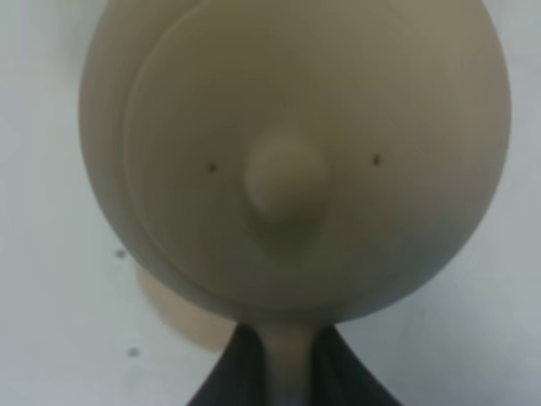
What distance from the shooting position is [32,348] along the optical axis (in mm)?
399

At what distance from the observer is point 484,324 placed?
250 mm

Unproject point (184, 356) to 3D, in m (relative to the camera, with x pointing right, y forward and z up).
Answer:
(-0.056, 0.340, -0.103)

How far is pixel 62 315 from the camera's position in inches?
14.64

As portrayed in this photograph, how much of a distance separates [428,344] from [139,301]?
183 millimetres

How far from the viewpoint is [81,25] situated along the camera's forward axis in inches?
11.08

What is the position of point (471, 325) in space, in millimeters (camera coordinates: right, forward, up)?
(98, 253, -61)

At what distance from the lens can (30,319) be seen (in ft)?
1.269

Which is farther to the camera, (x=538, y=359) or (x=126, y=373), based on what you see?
(x=126, y=373)

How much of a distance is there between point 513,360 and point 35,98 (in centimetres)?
30.0

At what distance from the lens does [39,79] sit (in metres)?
0.307

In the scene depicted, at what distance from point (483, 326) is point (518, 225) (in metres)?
0.055

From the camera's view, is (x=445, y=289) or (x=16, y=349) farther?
(x=16, y=349)

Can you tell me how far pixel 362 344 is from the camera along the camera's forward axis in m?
0.281

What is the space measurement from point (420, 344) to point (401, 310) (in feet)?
0.067

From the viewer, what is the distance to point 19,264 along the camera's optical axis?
371 millimetres
